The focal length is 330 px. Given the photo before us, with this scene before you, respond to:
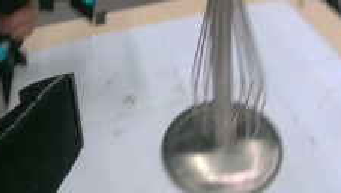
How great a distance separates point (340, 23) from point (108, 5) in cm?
164.9

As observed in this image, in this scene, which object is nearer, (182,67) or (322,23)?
(182,67)

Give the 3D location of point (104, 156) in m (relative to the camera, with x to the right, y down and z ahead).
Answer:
(-0.079, 0.072, 0.414)

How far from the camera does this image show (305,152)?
0.38m

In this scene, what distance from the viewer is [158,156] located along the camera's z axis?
0.41 m

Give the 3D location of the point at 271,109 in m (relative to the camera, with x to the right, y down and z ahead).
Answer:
(0.137, 0.017, 0.434)

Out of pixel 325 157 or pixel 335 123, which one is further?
pixel 335 123

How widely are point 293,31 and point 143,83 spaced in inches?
10.86

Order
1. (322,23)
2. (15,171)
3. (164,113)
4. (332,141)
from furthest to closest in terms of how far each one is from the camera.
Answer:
(322,23) → (164,113) → (332,141) → (15,171)

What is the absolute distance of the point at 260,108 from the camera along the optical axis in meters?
0.44

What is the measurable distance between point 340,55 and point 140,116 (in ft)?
1.06

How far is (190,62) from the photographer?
517 mm

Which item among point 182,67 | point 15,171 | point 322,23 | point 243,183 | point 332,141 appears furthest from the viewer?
point 322,23

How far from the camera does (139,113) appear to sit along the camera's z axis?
0.45 meters

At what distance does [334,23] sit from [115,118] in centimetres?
41.9

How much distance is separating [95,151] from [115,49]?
20.3 centimetres

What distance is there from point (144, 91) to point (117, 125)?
6.9cm

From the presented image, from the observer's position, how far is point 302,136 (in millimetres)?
399

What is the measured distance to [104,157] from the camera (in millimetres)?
413

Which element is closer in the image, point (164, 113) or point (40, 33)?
point (164, 113)

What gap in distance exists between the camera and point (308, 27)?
0.55m

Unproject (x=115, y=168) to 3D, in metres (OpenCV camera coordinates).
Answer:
(-0.064, 0.084, 0.401)

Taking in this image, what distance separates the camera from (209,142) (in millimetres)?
402
